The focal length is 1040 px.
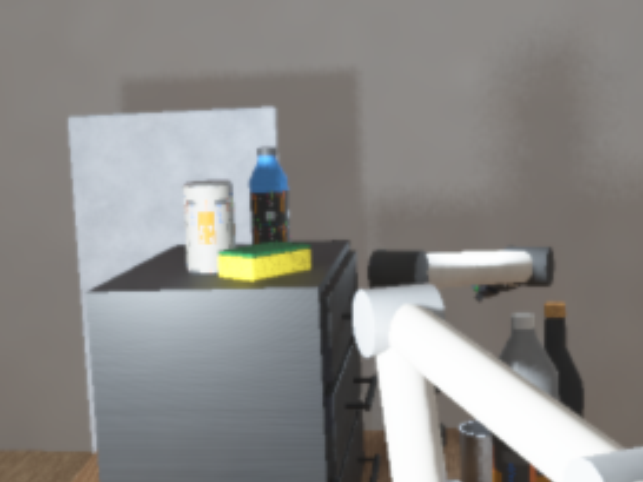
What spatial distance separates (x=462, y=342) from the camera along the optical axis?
3.671 ft

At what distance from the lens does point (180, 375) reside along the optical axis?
1.271 meters

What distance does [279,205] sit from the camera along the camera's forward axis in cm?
152.0

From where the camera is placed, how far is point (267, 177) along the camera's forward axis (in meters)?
1.514

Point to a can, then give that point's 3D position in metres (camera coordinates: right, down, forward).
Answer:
(208,224), at (-0.148, -0.021, 1.355)

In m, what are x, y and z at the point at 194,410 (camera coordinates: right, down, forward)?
(-0.156, 0.209, 1.275)

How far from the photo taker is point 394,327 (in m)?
1.198

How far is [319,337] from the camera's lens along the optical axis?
49.02 inches

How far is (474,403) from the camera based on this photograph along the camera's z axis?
1051 millimetres

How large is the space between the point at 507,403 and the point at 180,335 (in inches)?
17.17

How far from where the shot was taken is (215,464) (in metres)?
1.281

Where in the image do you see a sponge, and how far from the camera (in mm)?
(264,259), 1321 mm

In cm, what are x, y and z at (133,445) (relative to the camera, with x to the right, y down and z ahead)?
(-23.5, 25.6, 129.0)
